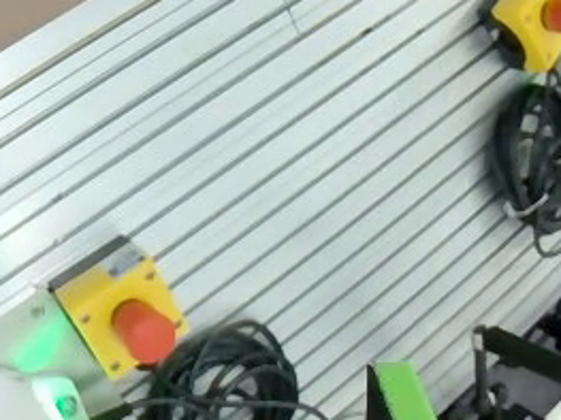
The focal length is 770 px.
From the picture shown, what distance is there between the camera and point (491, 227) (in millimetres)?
838

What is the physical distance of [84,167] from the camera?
57.1 centimetres

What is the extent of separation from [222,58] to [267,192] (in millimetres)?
125

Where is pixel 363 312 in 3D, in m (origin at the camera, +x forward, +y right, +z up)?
(0.767, 0.084, -0.101)

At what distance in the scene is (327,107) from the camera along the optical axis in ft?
2.226

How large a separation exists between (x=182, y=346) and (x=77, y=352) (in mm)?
101

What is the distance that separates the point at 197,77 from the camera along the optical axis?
604 millimetres

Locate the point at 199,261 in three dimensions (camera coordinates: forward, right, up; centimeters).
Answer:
(64.8, -6.7, -4.3)

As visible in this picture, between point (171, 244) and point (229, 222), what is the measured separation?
5.4 centimetres

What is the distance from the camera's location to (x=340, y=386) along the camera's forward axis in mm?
778

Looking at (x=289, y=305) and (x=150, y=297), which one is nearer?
(x=150, y=297)

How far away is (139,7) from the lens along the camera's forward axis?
0.562m

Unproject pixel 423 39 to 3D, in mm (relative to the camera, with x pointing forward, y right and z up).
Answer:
(719, 139, 160)

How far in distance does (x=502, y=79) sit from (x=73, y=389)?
0.525 metres

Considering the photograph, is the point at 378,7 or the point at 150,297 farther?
the point at 378,7

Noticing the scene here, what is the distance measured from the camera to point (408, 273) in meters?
0.787

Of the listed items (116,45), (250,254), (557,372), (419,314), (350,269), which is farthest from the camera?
(419,314)

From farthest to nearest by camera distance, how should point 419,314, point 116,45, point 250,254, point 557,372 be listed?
point 419,314, point 250,254, point 557,372, point 116,45

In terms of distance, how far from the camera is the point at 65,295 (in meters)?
0.550

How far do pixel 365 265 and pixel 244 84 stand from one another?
0.229 metres

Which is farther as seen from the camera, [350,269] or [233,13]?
[350,269]

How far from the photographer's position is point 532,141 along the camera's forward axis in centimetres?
80.8

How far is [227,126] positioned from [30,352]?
0.240 metres
